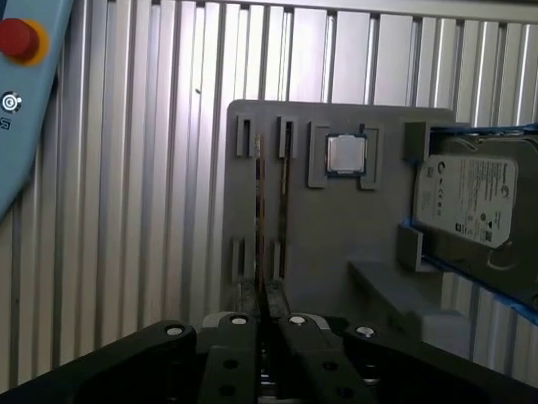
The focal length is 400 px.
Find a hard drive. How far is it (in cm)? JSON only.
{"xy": [481, 204], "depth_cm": 26.5}
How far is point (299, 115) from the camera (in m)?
0.35
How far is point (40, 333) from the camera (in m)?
0.37
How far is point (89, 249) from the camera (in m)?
0.36
